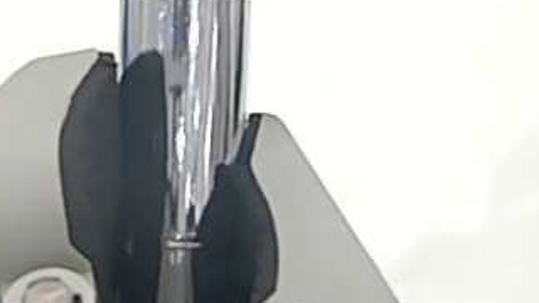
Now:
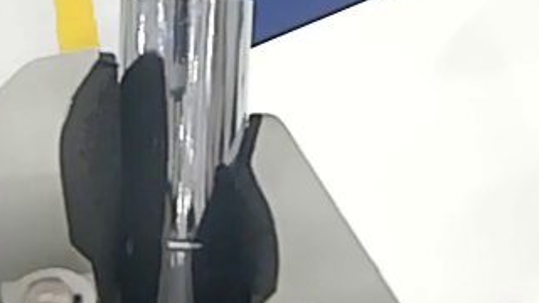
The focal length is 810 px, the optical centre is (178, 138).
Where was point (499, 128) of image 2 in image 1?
out of view
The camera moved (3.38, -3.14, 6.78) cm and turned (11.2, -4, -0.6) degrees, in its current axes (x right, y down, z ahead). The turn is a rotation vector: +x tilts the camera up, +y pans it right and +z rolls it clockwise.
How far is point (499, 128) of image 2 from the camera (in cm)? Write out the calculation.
Same point in image 1: out of view, so can't triangulate
Estimated depth: about 48.5 cm
